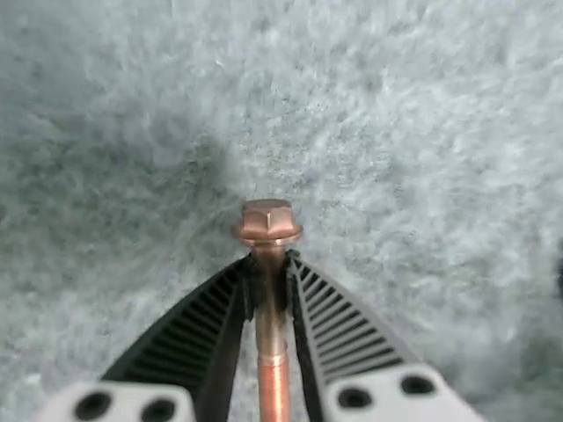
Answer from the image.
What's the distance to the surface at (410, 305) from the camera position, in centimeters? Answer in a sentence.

Seen from the camera, the surface at (410, 305) lies at a depth of 15.4 centimeters.

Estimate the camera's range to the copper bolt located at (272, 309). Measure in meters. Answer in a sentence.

The copper bolt located at (272, 309) has a depth from the camera of 0.116 meters.

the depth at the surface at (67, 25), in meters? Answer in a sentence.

The range from the camera to the surface at (67, 25) is 0.149 meters.

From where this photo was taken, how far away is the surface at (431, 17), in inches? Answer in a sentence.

The estimated depth of the surface at (431, 17) from the camera is 6.4 inches.

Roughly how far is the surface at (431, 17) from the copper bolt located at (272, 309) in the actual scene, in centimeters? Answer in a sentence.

The direct distance between the surface at (431, 17) and the copper bolt located at (272, 309) works out to 13.3 centimeters.

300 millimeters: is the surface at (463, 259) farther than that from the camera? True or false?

false

